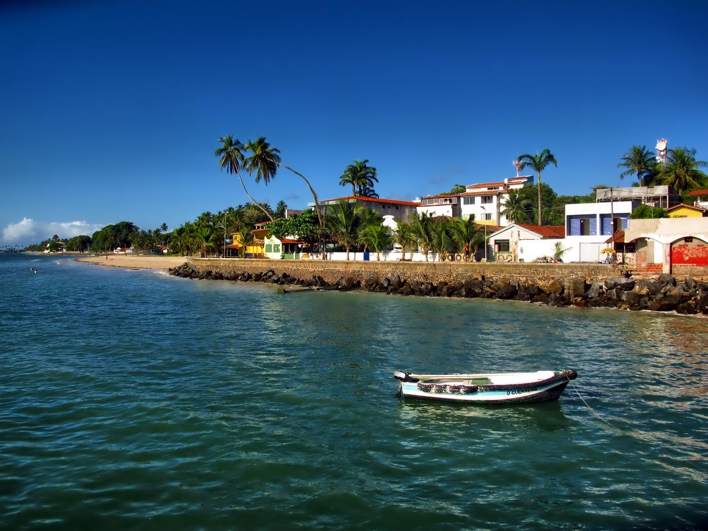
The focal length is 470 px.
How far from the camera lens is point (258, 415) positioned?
11.3 metres

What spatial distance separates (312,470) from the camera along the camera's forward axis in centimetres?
873

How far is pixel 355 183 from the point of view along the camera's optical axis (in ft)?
255

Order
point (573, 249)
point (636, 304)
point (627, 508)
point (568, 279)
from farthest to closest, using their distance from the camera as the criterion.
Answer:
point (573, 249) > point (568, 279) > point (636, 304) > point (627, 508)

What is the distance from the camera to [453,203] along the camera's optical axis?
67688mm

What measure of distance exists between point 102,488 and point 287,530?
359 centimetres

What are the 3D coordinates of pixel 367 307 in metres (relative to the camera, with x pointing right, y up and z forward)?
(0.91, -2.75, 30.94)

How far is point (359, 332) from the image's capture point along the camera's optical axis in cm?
2198

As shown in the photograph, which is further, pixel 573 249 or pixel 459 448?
pixel 573 249

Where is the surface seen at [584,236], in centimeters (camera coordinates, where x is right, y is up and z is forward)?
(2113, 265, 4312)

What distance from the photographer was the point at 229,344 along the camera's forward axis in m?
19.4

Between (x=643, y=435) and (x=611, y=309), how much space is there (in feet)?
65.5

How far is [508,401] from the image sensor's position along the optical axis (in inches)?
462

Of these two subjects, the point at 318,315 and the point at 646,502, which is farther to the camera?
the point at 318,315

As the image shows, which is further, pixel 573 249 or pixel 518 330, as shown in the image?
pixel 573 249

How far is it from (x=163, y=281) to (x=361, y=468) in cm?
5233

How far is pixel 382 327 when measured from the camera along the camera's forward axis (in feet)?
76.0

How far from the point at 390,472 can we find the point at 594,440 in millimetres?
4580

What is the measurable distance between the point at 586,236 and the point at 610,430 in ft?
120

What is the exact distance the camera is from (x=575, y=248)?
140 ft

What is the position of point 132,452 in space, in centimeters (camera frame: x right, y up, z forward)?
(-447, -377, 949)

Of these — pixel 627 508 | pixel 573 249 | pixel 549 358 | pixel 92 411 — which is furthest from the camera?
pixel 573 249

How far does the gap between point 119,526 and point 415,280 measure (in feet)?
114
